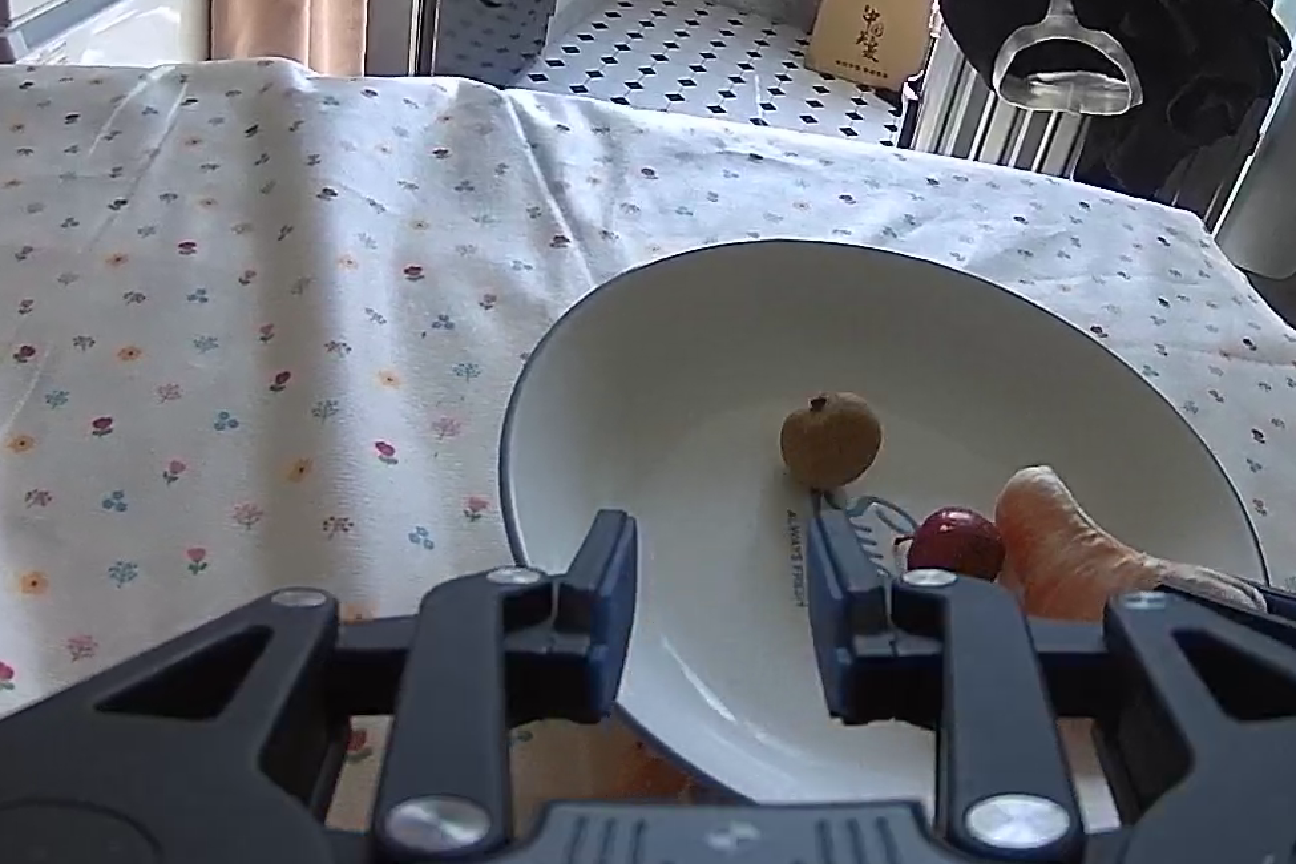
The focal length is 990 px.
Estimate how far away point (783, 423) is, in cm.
28.8
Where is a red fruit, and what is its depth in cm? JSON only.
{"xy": [964, 542], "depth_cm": 24.2}
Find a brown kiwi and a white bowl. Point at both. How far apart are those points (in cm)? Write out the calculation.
Brown kiwi: at (831, 441), depth ≈ 26.6 cm
White bowl: at (654, 399), depth ≈ 27.1 cm
Offset in the image plane ≈ 5.0 cm
Depth offset = 27.1 − 26.6 = 0.5 cm
Distance = √(offset in the image plane² + depth offset²) = √(5.0² + 0.5²) = 5.0 cm
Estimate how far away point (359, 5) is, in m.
1.218
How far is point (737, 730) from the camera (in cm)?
20.4
